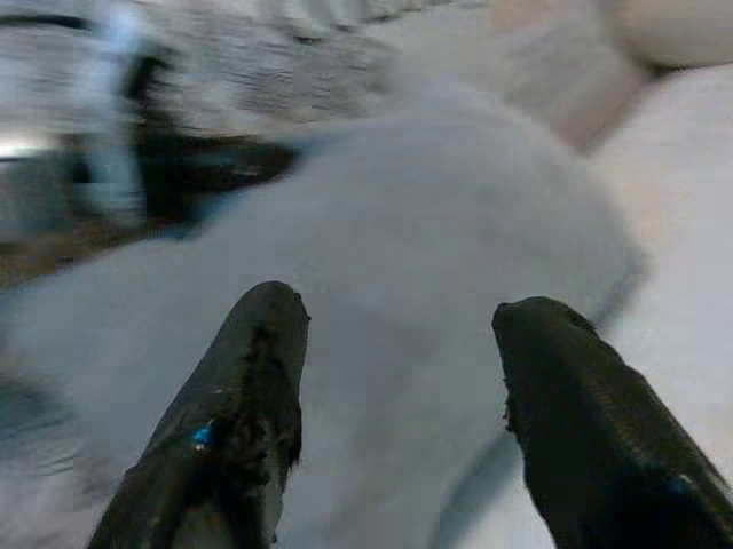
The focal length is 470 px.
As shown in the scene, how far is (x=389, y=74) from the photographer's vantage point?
1.457 ft

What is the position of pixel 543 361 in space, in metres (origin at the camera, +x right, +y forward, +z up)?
(0.030, 0.076, -0.015)

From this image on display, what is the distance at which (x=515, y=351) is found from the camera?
88 mm

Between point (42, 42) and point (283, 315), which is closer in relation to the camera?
point (283, 315)

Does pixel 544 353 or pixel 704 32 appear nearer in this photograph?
pixel 544 353

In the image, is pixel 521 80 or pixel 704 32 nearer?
pixel 521 80

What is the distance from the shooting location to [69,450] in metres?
0.24

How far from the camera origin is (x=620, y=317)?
353mm

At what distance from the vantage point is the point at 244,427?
6.1 cm

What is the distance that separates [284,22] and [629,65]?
0.71m

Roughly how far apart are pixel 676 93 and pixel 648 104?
51 mm

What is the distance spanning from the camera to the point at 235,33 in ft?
1.23

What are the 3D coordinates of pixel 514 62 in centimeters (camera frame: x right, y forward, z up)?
(19.1, 58.0, 26.4)

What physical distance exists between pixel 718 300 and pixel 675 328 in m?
0.05

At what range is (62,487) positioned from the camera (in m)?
0.24

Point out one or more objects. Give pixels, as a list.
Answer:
- pillow (435, 229)

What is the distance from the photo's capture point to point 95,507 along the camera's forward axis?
23.9 cm

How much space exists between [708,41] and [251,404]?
3.560 feet
